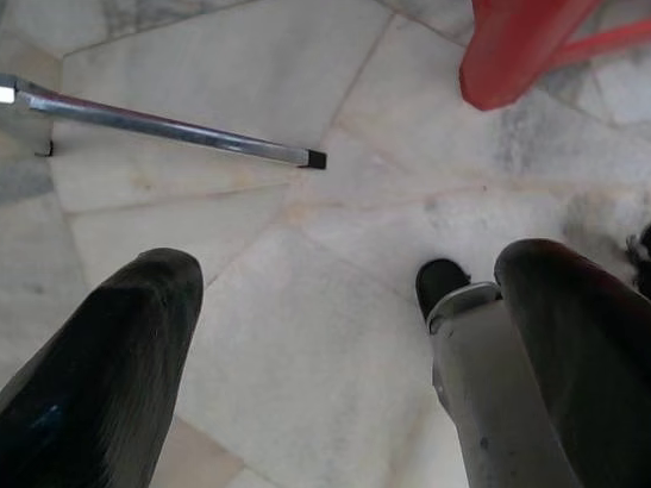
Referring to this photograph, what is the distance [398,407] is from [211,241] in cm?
33.8

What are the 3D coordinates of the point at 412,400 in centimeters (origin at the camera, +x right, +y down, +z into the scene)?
(11.5, 20.6, 63.6)

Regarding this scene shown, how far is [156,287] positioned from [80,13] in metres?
0.767

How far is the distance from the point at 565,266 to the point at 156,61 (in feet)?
2.291

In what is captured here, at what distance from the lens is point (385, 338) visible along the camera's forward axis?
2.096 feet

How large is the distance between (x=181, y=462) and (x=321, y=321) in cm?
29.1

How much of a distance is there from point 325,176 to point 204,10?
28.6 cm

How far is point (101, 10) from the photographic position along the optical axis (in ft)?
2.237

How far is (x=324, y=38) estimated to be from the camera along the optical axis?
63.8cm

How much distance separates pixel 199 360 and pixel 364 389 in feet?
0.766

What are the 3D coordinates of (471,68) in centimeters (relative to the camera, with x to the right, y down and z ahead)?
(17.3, -20.7, 56.7)

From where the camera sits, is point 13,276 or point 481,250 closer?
point 481,250

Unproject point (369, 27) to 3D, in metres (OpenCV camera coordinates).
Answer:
(0.058, -0.283, 0.629)

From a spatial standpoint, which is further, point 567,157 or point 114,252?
point 114,252

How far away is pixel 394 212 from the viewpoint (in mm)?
632

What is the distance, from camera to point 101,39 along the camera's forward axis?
0.683 meters

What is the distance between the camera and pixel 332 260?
2.118 feet

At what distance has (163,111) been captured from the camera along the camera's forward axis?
66.9cm

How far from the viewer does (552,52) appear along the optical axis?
46.6 centimetres

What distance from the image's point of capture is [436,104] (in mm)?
620

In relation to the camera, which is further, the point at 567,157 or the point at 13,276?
the point at 13,276
